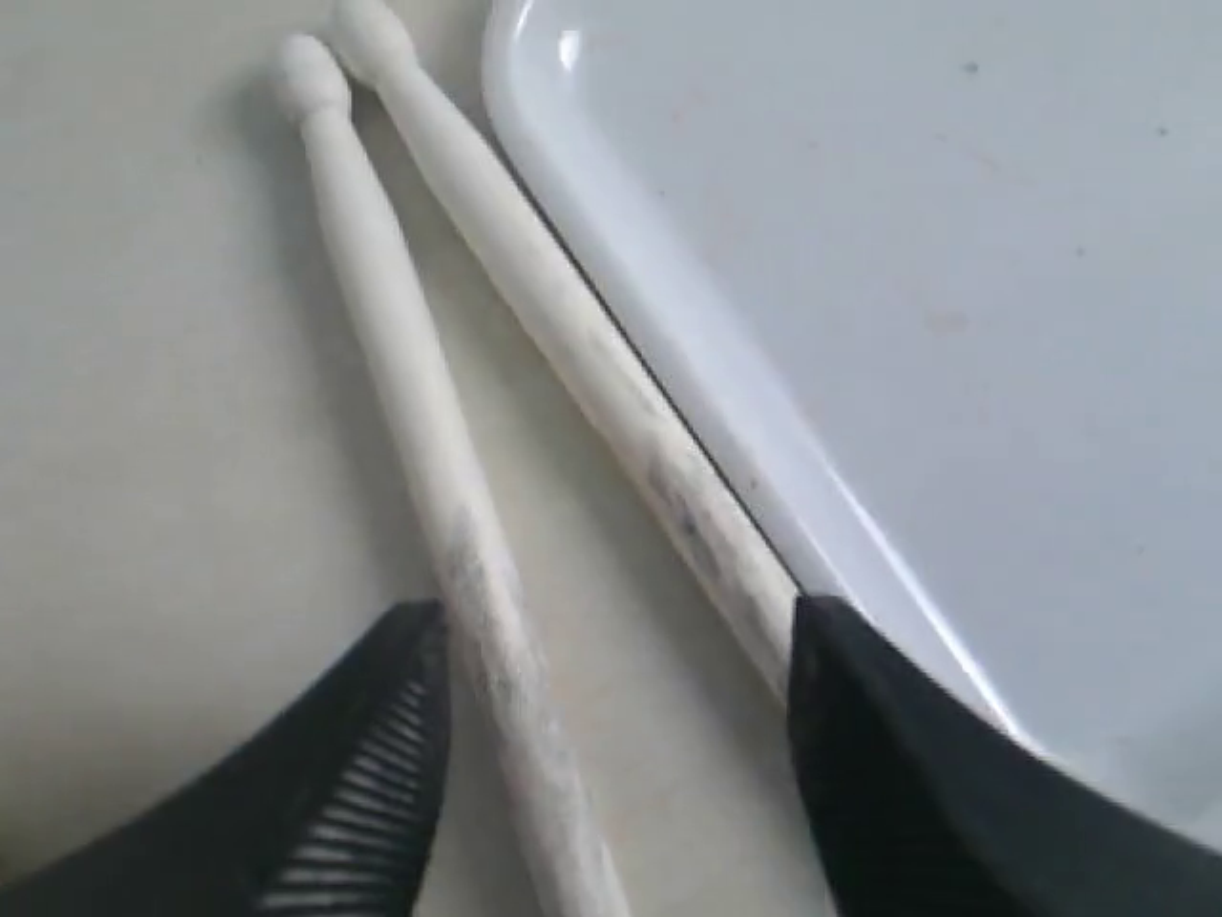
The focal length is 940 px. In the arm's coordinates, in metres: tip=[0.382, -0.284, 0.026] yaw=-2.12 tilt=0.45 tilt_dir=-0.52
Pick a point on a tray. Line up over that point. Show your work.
Tray: pixel (917, 251)
Going straight down, the gripper lands at: (620, 619)
Offset right in the image ≈ 0.054 m
Offset up in the image ≈ 0.067 m
Image right, in the arm's axes = (cos(yaw), sin(yaw)) = (cos(-2.12), sin(-2.12)) = (-0.522, -0.853)
Image up, in the arm's axes = (-sin(yaw), cos(yaw)) = (0.853, -0.522)
Move = offset right × image right + offset up × image up = 0.054 × (-0.522, -0.853) + 0.067 × (0.853, -0.522) = (0.029, -0.081) m
New position = tip + move = (0.382, -0.284) + (0.029, -0.081) = (0.411, -0.365) m
Distance to move = √(0.029² + (-0.081)²) = 0.086 m
Lined up before the move (within 0.02 m)? 0.086 ≥ 0.02, so no
